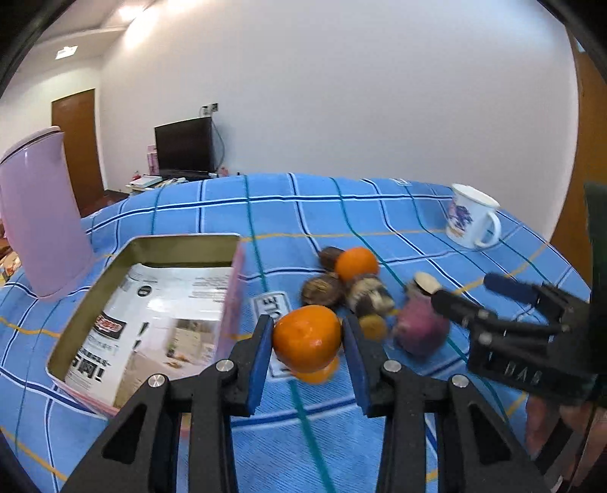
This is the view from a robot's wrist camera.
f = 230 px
how far between the spot at pixel (386, 147) and the spot at pixel (453, 89)
A. 1825 millimetres
B. 551 millimetres
C. 1003 millimetres
D. 3322 millimetres
B

Along the viewing direction, how far away is the spot at pixel (345, 240)?
A. 336 millimetres
B. 682 millimetres
A

In terms of distance to the camera, which is greater: the spot at pixel (453, 89) or the spot at pixel (336, 75)?
A. the spot at pixel (453, 89)
B. the spot at pixel (336, 75)
B

Tell me how far into the scene the spot at pixel (295, 130) sits, measured from the camera.
A. 429 millimetres
B. 1305 millimetres
C. 748 millimetres
D. 246 millimetres
B

how about the spot at pixel (356, 129), is it farther than 3000 millimetres from the camera
A. Yes
B. No
B

Depth-wise, which is further back, the spot at pixel (386, 147) or the spot at pixel (449, 294)?
A. the spot at pixel (386, 147)
B. the spot at pixel (449, 294)
A

